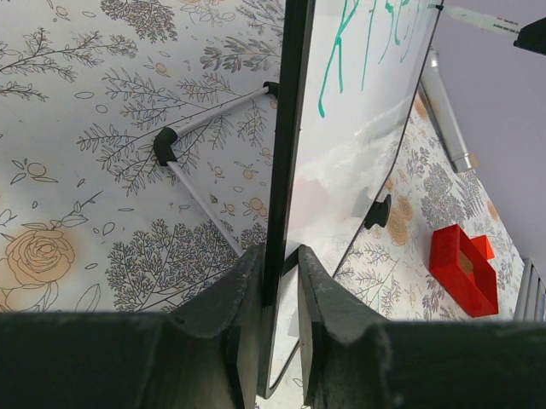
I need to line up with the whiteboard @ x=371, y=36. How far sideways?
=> 3.4cm to the right
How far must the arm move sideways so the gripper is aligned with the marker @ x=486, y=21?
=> 15.2cm to the right
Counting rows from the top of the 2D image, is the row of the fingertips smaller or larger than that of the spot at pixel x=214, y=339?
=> smaller
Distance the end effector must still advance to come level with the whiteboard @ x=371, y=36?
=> 5.4cm
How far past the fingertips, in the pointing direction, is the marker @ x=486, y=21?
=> 19.7cm
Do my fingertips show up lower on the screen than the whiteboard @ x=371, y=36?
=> yes
